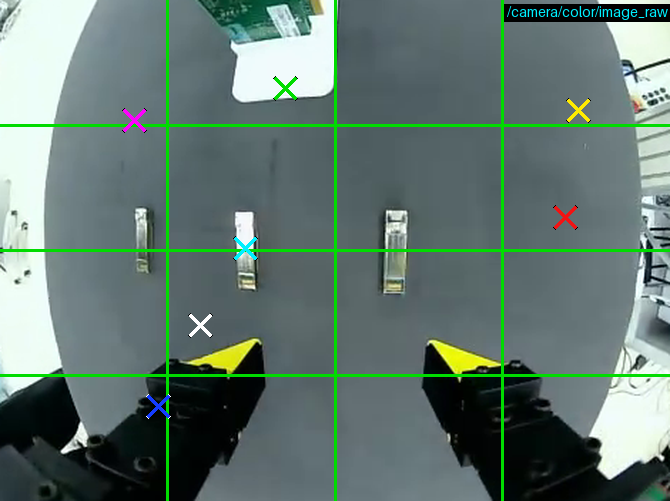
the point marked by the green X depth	20.0 cm
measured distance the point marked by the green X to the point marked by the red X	23.8 cm
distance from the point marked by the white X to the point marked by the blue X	18.0 cm
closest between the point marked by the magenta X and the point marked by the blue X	the point marked by the blue X
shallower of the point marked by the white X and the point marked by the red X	the point marked by the red X
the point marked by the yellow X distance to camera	17.0 cm
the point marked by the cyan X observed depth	21.4 cm
